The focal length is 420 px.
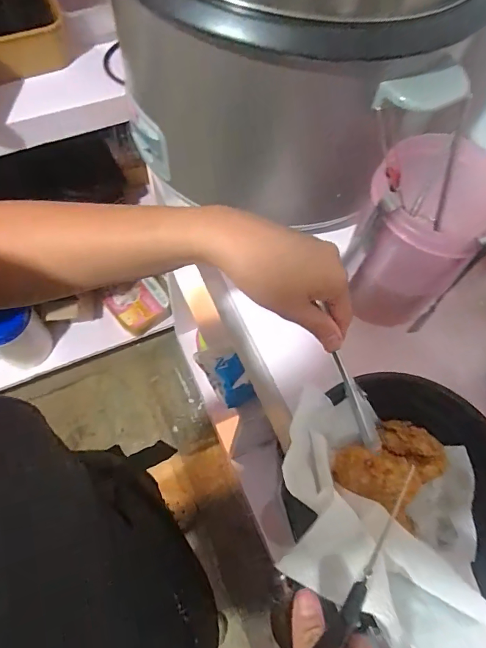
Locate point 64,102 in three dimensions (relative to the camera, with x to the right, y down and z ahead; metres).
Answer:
(-0.270, -0.335, 0.642)

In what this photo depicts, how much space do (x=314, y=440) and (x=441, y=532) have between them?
14.3cm

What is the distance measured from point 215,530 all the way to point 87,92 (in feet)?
3.539

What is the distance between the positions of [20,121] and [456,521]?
0.746 metres

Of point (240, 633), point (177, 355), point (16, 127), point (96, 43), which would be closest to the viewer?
point (16, 127)

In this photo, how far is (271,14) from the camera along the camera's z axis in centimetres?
29.4

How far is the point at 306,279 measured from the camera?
0.283 meters

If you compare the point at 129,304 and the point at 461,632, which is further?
the point at 129,304

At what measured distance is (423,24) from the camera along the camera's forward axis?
0.309 m

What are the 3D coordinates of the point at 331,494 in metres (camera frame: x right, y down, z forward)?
(0.060, 0.117, 0.291)

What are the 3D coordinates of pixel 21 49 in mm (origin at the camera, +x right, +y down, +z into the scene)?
(-323, -400, 619)

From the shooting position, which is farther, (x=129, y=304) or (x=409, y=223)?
(x=129, y=304)

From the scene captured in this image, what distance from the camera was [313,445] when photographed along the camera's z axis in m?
0.353

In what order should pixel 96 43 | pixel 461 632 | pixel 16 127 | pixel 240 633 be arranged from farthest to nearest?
pixel 240 633 > pixel 96 43 > pixel 16 127 > pixel 461 632

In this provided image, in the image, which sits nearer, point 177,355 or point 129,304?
point 129,304

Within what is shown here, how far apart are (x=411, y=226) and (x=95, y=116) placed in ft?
1.784

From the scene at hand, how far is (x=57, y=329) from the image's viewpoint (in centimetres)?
123.2

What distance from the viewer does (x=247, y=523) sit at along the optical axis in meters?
1.173

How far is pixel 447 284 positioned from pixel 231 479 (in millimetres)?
975

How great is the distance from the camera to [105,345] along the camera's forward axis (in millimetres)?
1220

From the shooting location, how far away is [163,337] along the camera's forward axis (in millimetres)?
1379

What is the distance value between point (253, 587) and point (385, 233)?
107.4 centimetres

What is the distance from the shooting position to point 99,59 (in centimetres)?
69.6
